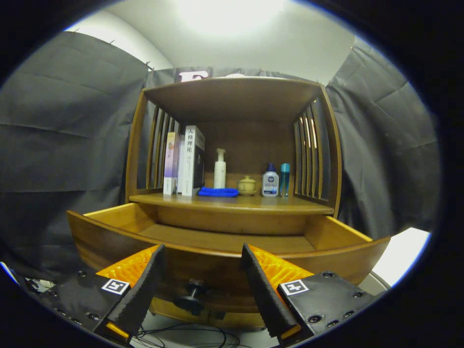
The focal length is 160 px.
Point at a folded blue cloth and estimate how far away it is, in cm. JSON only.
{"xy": [218, 192], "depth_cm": 53.8}
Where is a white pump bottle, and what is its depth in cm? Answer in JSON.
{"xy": [220, 169], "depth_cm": 59.2}
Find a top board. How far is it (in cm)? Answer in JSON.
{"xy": [233, 93], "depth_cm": 43.1}
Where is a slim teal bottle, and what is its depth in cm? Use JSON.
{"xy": [285, 180], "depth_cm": 55.6}
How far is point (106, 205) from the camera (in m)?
0.831
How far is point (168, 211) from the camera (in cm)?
50.3
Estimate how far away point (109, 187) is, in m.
0.845
